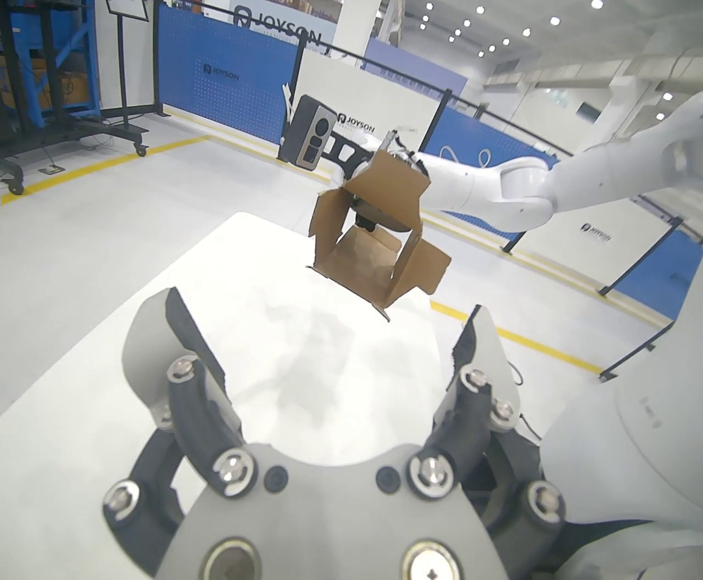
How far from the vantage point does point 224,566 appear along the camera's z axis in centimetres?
4.5

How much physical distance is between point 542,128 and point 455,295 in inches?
172.89

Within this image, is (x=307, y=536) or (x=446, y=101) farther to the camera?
(x=446, y=101)

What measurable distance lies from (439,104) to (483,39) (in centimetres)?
423.2

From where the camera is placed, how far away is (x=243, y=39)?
235.1cm

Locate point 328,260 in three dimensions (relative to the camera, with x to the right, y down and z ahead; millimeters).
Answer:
(-8, -36, 278)

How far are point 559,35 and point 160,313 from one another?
22.813ft

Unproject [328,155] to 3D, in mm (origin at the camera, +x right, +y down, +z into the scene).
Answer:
(-10, -178, 334)

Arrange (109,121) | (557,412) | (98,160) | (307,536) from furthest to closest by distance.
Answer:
(109,121)
(98,160)
(557,412)
(307,536)

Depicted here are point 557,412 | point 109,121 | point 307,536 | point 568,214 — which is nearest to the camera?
point 307,536

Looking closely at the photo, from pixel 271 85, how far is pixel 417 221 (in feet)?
10.579

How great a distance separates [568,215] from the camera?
2791mm

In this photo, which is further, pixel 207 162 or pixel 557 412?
pixel 207 162

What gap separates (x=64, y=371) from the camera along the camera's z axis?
0.312m

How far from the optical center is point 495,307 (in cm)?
208.2

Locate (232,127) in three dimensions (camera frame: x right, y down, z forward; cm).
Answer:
(-117.7, -190.1, 291.7)

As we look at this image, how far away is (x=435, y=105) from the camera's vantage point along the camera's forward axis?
238.6cm

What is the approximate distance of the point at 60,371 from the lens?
0.310m

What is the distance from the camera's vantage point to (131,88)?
96.70 inches

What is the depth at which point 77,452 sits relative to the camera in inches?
10.30

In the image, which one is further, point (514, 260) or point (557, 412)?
point (514, 260)

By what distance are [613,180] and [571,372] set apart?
1985mm

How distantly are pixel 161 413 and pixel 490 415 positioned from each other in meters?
0.096
